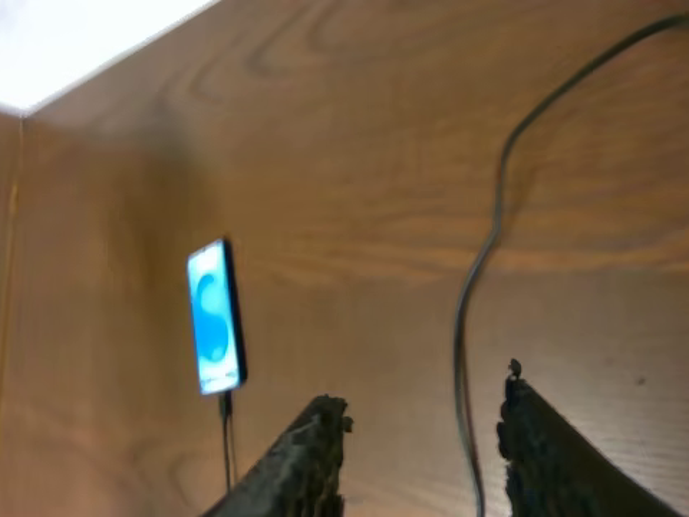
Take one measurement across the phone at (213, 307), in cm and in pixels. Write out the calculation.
True size ≈ 15.9 cm
Endpoints: (206, 246), (224, 390)
Size in pixels = √((224 - 206)² + (390 - 246)²) = 145 px
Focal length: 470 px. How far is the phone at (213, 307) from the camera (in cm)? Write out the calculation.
Distance = focal length × true size / size in pixels = 470 × 15.9 / 145 = 51.5 cm
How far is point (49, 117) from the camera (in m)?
0.84
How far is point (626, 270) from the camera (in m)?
0.29
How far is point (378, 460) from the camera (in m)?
0.38
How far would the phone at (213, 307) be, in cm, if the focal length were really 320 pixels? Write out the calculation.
Distance = focal length × true size / size in pixels = 320 × 15.9 / 145 = 35.1 cm
